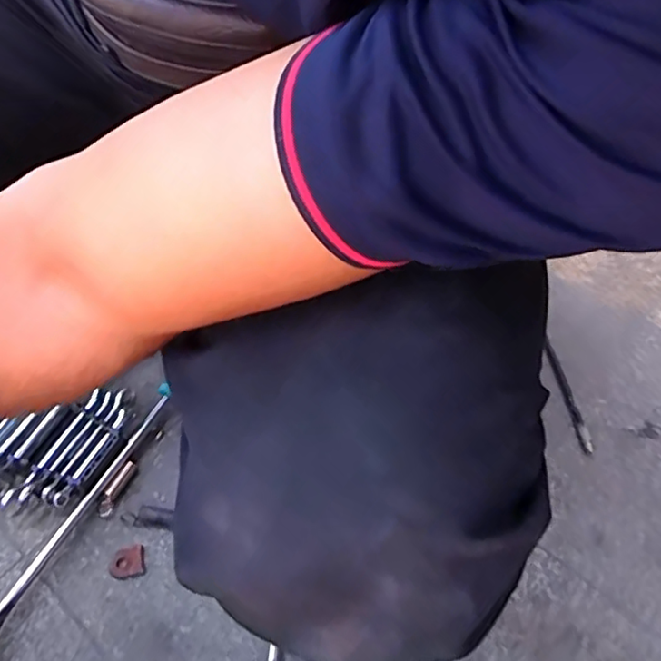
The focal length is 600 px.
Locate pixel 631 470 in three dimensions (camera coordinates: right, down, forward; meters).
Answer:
(0.288, 0.134, 0.596)

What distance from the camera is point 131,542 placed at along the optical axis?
53.2cm

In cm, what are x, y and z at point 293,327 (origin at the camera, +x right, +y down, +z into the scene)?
(-1.3, -0.1, 21.7)

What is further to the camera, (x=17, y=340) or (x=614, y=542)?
(x=614, y=542)

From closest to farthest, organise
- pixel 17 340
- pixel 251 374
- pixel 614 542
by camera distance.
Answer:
pixel 251 374
pixel 17 340
pixel 614 542

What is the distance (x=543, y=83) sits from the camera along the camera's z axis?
0.478 feet

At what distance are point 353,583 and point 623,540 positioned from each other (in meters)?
0.463

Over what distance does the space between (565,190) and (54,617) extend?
0.522 metres

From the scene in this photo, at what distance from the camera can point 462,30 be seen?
159mm

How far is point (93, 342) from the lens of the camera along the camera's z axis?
0.249 m

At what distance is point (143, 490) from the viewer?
0.564 m

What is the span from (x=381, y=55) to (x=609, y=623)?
0.515 metres

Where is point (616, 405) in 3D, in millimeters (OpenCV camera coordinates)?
(295, 77, 640)

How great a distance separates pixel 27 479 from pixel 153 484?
0.368ft

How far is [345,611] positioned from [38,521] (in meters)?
0.452

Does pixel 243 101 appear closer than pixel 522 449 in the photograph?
Yes

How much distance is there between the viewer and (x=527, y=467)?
0.744 ft

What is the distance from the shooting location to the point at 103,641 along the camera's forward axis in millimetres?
487

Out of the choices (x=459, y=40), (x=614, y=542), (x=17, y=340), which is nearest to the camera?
(x=459, y=40)

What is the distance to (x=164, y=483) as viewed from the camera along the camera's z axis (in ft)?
1.867

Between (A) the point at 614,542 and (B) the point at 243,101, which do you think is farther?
(A) the point at 614,542

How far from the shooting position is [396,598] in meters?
0.192

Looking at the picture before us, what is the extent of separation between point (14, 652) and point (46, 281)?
1.283 feet
